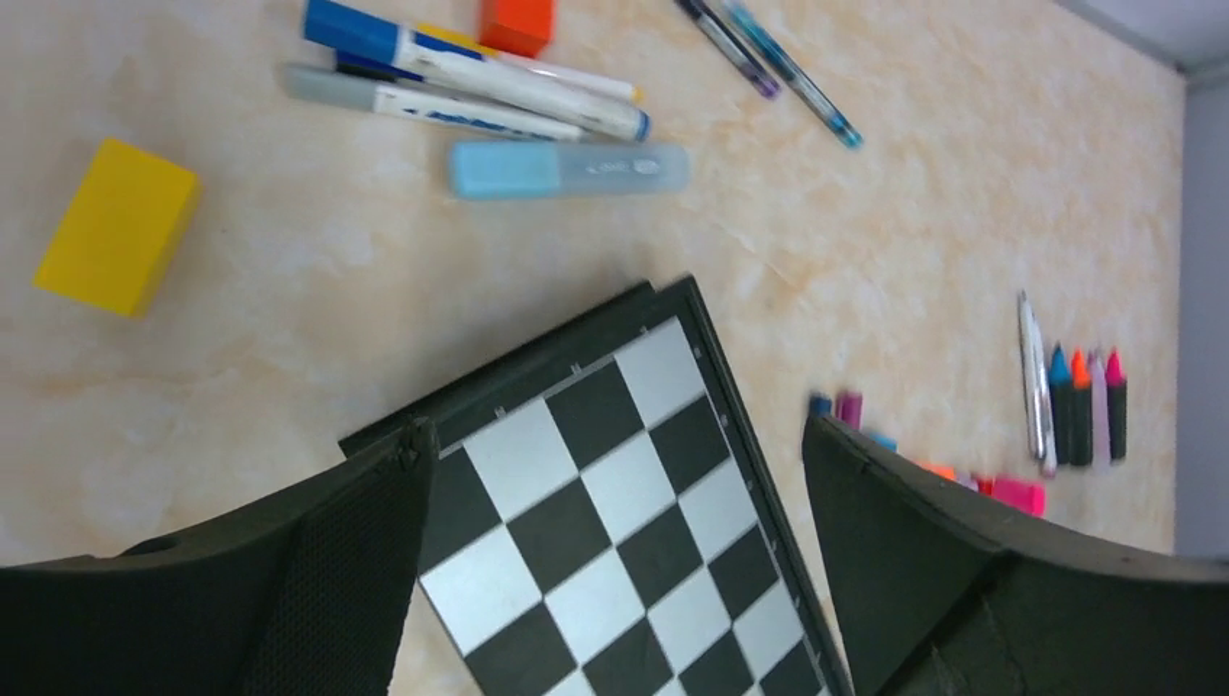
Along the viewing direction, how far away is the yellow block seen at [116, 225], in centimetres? 18.9 cm
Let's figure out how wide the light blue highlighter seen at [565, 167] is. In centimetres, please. 2.3 cm
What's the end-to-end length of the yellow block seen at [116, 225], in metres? 0.050 m
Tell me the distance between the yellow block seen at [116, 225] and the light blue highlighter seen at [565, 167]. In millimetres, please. 159 mm
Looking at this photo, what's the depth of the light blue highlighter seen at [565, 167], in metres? 0.272 m
